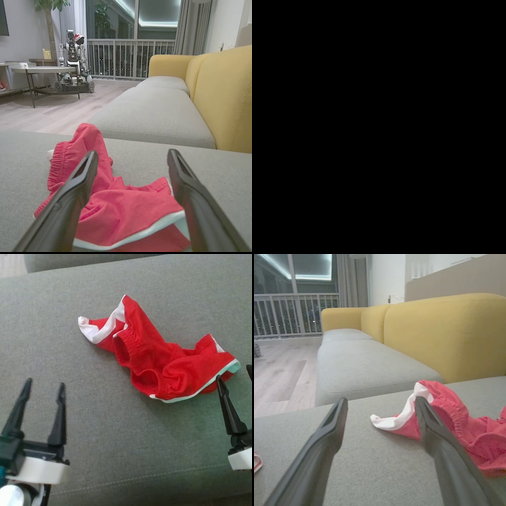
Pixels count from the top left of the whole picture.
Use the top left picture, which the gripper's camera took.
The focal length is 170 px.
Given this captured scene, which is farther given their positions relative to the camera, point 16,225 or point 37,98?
point 37,98

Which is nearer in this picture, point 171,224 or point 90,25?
point 171,224

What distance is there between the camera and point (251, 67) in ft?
1.686

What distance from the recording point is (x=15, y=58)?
8.920 feet

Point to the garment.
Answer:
(122, 206)

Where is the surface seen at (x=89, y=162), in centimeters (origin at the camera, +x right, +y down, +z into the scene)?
(-2.0, 2.0, 9.6)

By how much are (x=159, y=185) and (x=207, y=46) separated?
3.287m

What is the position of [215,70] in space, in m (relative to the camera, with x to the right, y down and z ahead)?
(0.467, -0.287, 0.896)

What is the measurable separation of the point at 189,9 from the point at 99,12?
1861 millimetres

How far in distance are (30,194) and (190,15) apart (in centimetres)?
382.4

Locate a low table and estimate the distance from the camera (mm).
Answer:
(42,71), 2100 mm

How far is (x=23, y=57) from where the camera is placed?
2.859 m

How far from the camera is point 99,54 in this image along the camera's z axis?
4.042 meters

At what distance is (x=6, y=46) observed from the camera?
2.546 m

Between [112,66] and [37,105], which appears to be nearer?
[37,105]

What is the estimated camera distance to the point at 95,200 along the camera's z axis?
0.706ft

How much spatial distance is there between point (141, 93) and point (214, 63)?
19.36 inches

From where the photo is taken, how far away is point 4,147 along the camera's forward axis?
45.8 centimetres

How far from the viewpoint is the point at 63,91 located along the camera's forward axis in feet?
9.269
